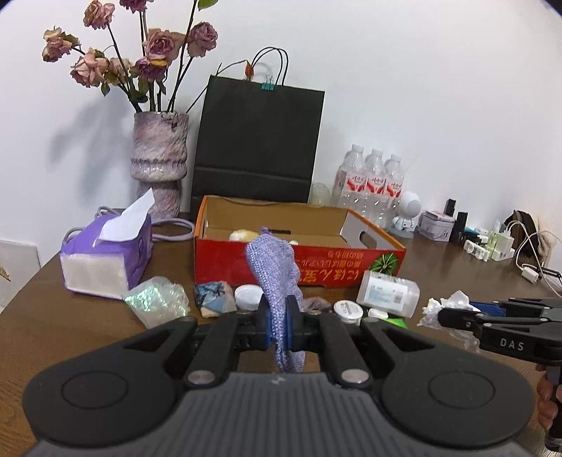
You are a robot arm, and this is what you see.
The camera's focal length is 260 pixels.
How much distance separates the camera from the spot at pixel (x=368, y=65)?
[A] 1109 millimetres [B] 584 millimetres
B
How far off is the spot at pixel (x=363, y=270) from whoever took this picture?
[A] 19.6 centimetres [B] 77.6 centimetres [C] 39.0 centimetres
C
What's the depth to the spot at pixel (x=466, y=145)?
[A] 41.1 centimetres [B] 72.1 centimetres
B
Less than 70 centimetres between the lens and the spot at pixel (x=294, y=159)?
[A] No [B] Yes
B
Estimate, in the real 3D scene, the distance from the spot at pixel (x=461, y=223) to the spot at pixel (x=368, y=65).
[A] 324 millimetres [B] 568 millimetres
B
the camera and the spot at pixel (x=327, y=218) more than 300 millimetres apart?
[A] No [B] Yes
B
